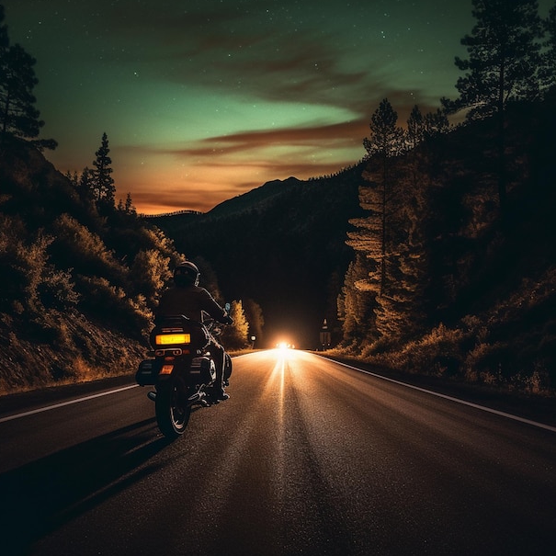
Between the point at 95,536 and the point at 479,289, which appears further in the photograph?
the point at 479,289

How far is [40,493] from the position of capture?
4.02 m

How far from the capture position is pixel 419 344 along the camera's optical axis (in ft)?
82.0

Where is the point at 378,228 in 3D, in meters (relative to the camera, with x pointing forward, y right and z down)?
(39.10, 8.37, -4.15)

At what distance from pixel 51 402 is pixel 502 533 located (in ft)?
26.6

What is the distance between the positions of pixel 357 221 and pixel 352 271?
1029 inches

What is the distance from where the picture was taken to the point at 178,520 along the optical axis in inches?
135

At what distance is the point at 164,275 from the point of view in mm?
31679

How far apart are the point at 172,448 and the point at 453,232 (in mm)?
29925

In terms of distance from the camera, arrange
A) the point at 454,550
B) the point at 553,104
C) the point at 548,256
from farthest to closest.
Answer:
1. the point at 553,104
2. the point at 548,256
3. the point at 454,550

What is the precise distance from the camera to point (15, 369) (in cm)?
1135

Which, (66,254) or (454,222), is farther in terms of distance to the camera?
(454,222)

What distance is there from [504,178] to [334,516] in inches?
1091

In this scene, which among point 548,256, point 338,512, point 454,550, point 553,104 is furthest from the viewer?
point 553,104

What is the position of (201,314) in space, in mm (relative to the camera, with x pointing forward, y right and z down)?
(7423, -1204, 580)

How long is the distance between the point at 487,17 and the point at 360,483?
30.5m

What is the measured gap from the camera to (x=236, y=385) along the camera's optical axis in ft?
42.2

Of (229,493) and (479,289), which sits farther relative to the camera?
(479,289)

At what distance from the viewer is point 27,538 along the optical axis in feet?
10.3

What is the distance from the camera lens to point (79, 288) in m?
19.7

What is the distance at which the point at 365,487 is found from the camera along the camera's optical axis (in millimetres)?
4215

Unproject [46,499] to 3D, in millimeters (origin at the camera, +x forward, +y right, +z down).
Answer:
(3903, -1913, 1829)

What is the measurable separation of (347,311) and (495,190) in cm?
3006
